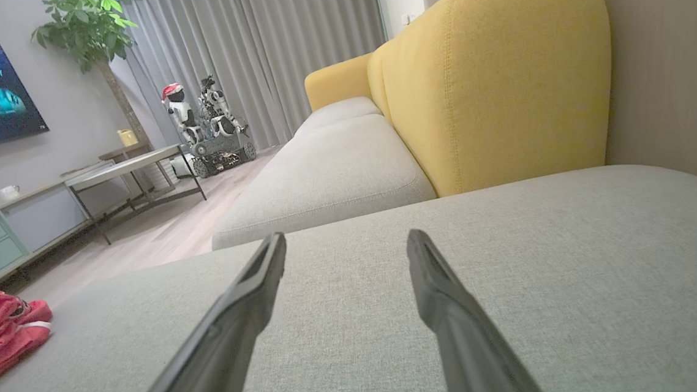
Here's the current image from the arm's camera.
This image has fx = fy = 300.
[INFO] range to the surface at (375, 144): 96.5 centimeters
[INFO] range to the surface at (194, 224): 192.6 centimeters
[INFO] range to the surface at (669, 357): 17.7 centimeters
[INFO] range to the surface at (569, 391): 17.7 centimeters
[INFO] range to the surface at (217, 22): 351.1 centimeters
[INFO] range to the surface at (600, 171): 44.7 centimeters
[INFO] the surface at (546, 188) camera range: 42.2 centimeters
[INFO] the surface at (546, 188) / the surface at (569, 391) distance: 30.9 centimeters
